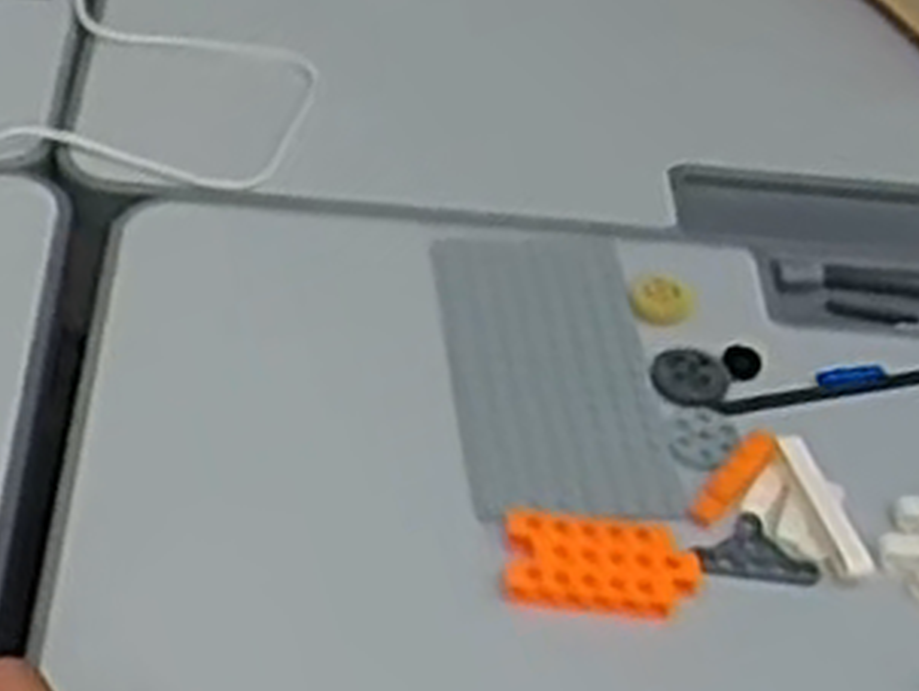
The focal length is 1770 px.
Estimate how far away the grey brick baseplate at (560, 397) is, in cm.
57.4
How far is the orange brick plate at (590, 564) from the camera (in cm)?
51.0
